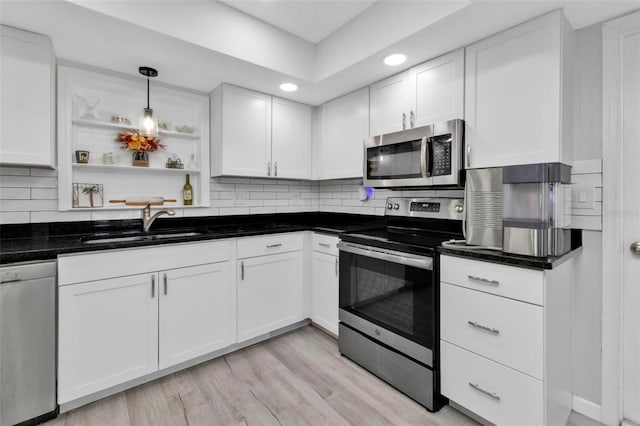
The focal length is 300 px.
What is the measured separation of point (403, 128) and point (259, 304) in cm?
185

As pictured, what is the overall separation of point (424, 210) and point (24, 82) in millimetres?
2789

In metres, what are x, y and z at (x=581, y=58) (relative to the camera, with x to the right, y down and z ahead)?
(1.53, -0.90, 1.74)

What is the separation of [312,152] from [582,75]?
7.25ft

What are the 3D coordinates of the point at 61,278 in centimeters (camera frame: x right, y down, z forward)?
(-147, 37, 169)

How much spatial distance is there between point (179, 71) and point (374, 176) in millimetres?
1747

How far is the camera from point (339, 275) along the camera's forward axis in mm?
2395

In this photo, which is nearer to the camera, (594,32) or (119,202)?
(594,32)

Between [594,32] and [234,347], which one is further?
[234,347]

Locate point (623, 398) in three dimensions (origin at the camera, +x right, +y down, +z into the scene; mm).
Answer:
(1670, 1020, 1636)

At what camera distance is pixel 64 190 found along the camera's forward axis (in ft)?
7.11

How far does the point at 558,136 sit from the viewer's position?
1.54m

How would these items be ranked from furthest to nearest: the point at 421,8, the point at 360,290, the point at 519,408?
1. the point at 360,290
2. the point at 421,8
3. the point at 519,408

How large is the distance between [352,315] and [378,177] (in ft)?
3.61

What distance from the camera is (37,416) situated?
1639 mm

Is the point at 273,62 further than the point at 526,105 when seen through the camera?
Yes

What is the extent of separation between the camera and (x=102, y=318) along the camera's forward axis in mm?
1823

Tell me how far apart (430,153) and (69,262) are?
2323 mm

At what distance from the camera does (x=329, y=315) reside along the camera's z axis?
2613mm

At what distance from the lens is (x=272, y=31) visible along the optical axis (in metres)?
2.26

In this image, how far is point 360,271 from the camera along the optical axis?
220cm

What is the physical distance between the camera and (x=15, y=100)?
178 centimetres

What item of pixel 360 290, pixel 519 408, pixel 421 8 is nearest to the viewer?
pixel 519 408
